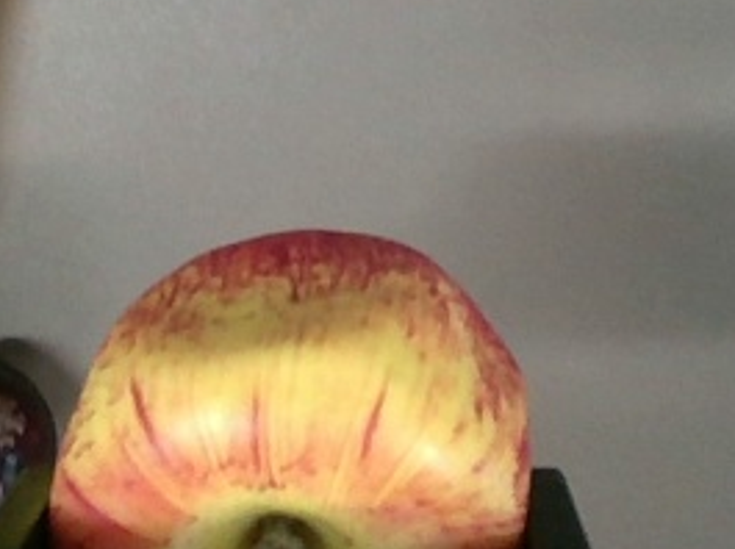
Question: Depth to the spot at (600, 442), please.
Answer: 384 mm

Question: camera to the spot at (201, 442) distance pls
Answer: 133 mm

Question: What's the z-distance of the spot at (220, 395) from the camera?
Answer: 134 mm

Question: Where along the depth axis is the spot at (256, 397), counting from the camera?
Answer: 133 mm

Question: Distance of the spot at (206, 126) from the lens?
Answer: 366 mm

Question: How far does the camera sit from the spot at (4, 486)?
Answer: 355 mm

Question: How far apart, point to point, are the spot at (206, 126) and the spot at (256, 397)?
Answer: 246 mm

